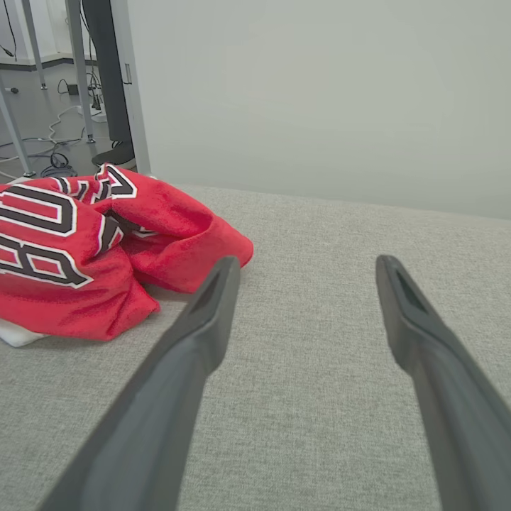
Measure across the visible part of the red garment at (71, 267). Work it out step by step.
True size ≈ 12.0 cm
Endpoints: (46, 333), (111, 165)
Apparent size = √((111 - 46)² + (333 - 165)²) = 180 px
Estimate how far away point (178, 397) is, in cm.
6.6
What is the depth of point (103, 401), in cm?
20.8
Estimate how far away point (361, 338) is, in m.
0.259
